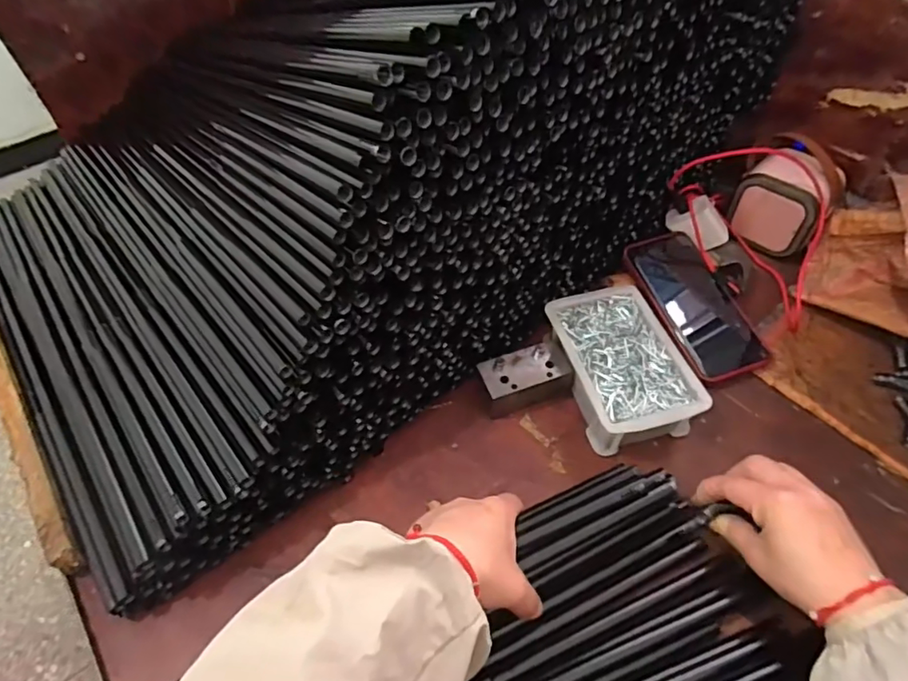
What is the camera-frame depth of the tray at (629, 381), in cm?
49.3
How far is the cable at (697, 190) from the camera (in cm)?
55.3
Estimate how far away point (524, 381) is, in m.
0.47
